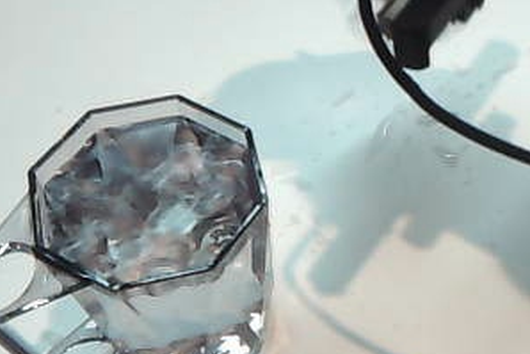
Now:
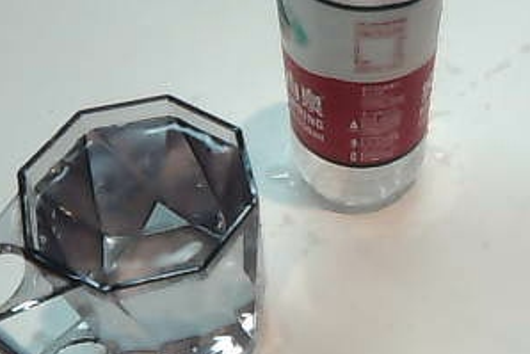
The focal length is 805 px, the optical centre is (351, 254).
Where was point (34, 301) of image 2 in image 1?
[44, 300]
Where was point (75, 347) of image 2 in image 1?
[83, 346]
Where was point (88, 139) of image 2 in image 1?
[97, 138]
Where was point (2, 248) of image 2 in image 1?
[12, 246]
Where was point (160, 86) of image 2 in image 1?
[170, 85]
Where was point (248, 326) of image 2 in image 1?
[255, 325]
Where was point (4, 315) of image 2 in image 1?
[14, 314]
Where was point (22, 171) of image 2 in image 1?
[32, 170]
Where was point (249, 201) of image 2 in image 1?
[259, 201]
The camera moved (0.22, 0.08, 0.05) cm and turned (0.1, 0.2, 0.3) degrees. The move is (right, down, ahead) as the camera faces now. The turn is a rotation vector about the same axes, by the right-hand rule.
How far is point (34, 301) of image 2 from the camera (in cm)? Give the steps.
In image 1: (44, 300)
Lens distortion: small
Corrected for the turn = (44, 300) rotated by (-0.1, -0.2, -0.3) degrees = (41, 303)
Shift in x = 41 - 34 = 7 px, too small to triangulate
Estimated depth ≈ 26.3 cm
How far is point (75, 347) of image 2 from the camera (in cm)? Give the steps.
In image 1: (83, 346)
Lens distortion: small
Corrected for the turn = (83, 346) rotated by (-0.1, -0.2, -0.3) degrees = (80, 349)
Shift in x = 80 - 75 = 5 px, too small to triangulate
Estimated depth ≈ 34.9 cm
